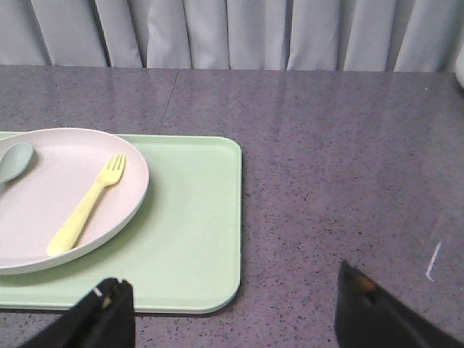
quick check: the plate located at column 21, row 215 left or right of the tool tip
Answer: left
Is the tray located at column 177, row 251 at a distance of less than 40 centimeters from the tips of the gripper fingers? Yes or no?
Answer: yes
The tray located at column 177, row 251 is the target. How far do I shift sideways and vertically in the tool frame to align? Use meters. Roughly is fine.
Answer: left by 0.05 / down by 0.12
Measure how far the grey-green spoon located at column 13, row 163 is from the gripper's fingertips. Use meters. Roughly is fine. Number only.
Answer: 0.44
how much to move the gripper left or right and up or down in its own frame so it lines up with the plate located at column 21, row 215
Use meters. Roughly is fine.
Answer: left by 0.21 / down by 0.10
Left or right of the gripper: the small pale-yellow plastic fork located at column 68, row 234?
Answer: left
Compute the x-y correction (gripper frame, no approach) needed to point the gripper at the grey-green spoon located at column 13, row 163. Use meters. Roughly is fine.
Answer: left by 0.25 / down by 0.07
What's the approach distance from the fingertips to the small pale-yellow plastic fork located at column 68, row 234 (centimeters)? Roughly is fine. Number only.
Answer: 26
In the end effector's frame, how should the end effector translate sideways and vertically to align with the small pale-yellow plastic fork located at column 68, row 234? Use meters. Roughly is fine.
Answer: left by 0.15 / down by 0.11
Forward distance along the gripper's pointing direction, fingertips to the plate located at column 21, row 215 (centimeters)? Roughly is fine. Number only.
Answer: 29
